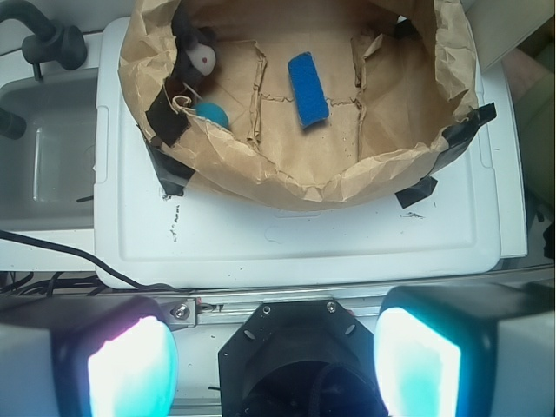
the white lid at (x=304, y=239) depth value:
28 cm
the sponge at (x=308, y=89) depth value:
28 cm
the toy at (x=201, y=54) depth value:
25 cm
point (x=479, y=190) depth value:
29 cm
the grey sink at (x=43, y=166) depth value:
37 cm
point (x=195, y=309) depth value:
27 cm
